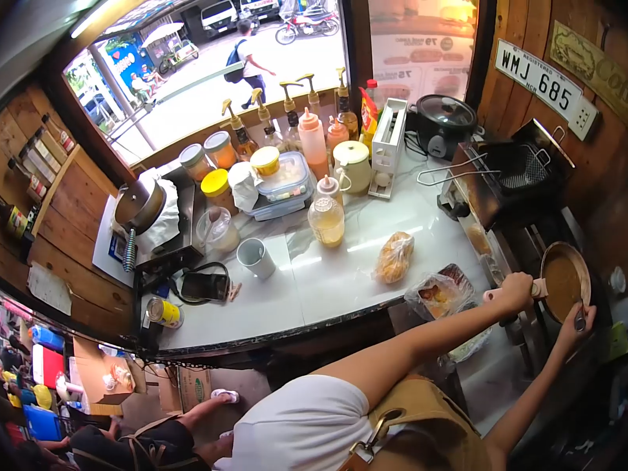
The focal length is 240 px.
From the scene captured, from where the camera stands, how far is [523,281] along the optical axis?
32.0 cm

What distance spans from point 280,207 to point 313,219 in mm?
156

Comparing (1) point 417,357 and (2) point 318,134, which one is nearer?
(1) point 417,357

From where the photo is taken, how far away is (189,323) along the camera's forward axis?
618 millimetres

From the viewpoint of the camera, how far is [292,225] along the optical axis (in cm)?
74.6

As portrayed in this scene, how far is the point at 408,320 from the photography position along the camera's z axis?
54.8 cm

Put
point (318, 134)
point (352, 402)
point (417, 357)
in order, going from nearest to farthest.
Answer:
1. point (352, 402)
2. point (417, 357)
3. point (318, 134)

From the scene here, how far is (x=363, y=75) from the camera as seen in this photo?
0.638 meters

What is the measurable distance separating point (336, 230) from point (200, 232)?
399 millimetres

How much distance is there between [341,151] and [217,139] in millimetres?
390

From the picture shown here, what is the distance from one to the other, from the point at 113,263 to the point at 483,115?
1525 mm

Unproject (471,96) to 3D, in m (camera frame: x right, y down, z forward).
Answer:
(0.671, -0.593, 0.739)

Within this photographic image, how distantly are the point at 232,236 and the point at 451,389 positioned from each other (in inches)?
28.63

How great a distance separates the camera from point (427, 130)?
715 millimetres

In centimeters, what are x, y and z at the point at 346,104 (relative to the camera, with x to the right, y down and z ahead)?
(10.2, -41.5, 68.6)

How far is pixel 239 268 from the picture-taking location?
0.686 metres

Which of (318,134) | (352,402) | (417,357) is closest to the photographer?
(352,402)

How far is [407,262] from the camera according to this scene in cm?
57.8

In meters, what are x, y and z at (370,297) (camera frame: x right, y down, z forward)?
(0.143, 0.157, 0.590)

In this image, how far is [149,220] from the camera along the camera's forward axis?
0.569 meters

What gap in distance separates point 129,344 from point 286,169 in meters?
0.768
